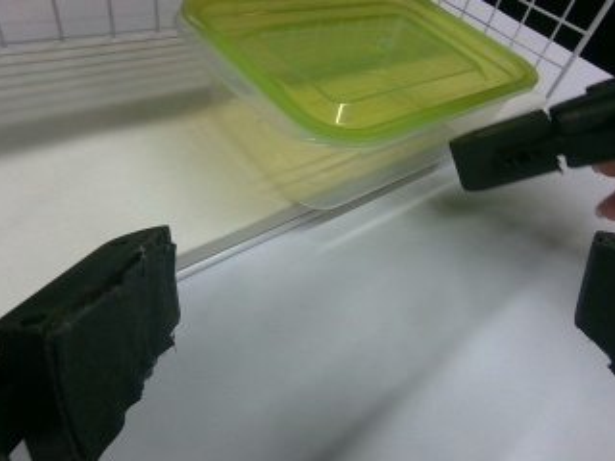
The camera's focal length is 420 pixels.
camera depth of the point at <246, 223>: 17.0cm.
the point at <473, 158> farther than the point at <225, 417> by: 3.8cm.
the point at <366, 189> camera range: 20.8cm.
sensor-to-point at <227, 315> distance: 15.7cm.
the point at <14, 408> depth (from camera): 5.8cm.
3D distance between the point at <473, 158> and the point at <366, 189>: 5.6cm.
